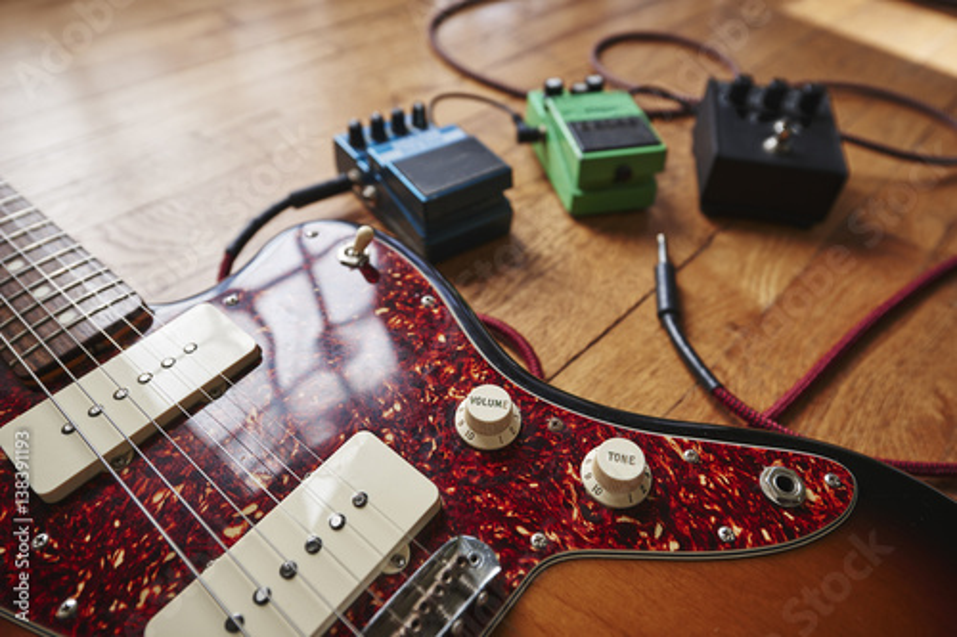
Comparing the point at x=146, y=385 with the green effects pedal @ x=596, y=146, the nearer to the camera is the point at x=146, y=385.
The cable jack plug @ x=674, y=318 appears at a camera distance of 16.7 inches.
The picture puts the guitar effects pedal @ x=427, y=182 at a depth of 16.7 inches.
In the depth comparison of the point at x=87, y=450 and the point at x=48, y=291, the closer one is the point at x=87, y=450.
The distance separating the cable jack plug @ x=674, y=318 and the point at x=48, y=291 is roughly 13.0 inches.
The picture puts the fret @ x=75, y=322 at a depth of 13.8 inches.
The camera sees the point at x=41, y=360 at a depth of 13.2 inches.
